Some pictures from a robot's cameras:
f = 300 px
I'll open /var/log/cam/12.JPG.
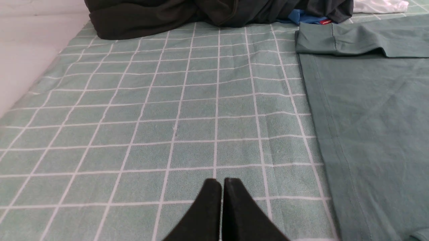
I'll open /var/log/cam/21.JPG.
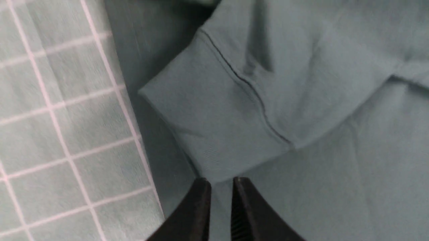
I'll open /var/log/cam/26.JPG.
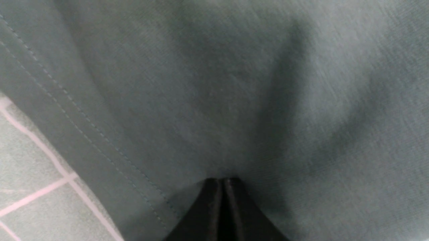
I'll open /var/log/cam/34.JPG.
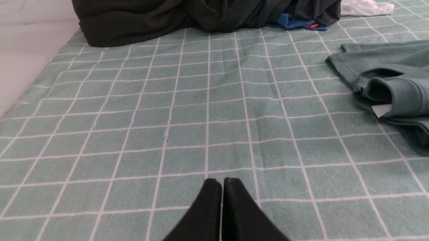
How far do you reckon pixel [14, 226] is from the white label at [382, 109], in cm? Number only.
37.0
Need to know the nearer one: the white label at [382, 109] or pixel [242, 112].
white label at [382, 109]
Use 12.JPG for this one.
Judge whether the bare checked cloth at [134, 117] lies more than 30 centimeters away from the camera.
Yes.
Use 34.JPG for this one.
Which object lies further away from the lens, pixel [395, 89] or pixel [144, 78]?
pixel [144, 78]
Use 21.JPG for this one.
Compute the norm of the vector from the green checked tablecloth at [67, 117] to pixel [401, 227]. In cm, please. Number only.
26.5
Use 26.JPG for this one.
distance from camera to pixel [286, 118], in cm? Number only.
9.8
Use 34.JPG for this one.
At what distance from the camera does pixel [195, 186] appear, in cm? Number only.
28.9
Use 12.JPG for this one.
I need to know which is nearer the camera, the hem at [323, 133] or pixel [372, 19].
hem at [323, 133]
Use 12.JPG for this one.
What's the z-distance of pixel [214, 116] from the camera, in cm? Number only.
36.4
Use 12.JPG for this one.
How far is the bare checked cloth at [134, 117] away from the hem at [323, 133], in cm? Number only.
22.3
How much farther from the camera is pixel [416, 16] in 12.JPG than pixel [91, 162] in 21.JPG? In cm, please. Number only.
32.3
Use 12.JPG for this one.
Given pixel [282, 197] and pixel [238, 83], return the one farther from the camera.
pixel [238, 83]
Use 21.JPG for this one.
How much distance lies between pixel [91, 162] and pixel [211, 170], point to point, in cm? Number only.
8.5
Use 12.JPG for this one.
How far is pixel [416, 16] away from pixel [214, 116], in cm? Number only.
43.9
